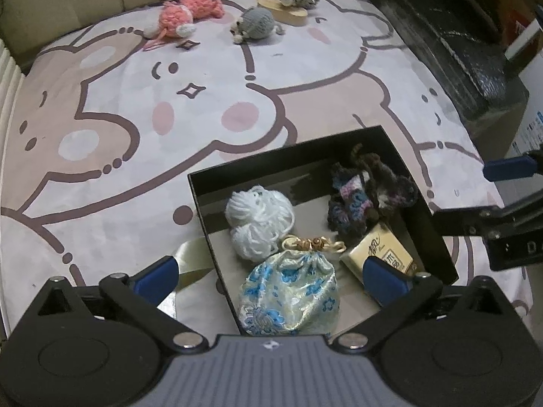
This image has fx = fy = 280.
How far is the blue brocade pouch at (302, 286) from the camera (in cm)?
23.3
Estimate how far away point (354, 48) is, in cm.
39.7
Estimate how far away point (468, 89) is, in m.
0.350
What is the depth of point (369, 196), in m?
0.234
